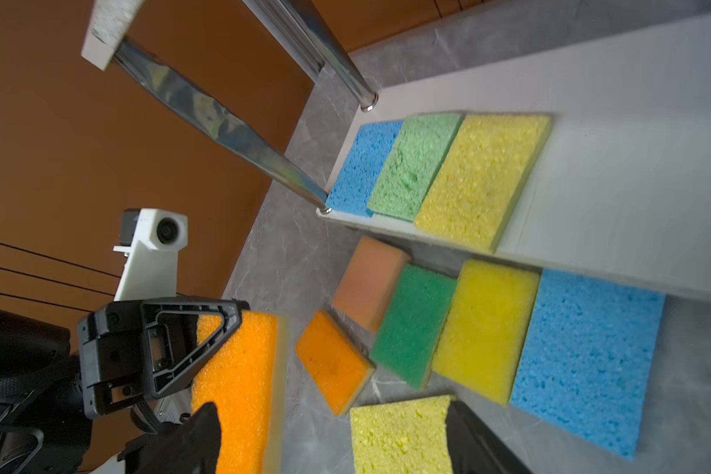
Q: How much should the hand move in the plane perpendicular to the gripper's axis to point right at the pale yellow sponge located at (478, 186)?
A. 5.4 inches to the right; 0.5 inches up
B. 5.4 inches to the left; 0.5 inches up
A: A
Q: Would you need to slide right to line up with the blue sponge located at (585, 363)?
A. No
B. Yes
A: B
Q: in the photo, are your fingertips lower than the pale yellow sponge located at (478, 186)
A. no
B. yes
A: B
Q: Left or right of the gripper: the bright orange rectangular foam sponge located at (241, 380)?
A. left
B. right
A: A
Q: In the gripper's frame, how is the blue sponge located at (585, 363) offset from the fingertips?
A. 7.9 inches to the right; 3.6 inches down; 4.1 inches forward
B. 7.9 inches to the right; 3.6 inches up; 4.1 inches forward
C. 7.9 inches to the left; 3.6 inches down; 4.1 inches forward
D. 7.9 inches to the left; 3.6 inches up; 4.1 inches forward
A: A
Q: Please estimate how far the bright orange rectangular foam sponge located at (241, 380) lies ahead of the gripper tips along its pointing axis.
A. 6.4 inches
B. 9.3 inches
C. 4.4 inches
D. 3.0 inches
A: D
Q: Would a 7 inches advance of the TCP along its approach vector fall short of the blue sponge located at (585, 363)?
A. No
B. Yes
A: A
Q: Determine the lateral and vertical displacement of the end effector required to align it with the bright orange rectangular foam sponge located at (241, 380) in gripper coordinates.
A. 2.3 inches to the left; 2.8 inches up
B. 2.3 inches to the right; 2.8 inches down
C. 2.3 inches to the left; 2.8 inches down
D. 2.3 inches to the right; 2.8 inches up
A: C
